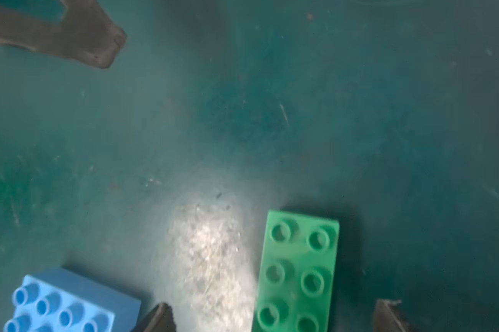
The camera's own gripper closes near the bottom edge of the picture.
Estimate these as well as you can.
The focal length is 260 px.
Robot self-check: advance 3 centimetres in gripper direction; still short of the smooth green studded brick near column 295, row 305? No.
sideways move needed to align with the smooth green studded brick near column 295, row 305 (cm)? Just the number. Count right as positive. 0.9
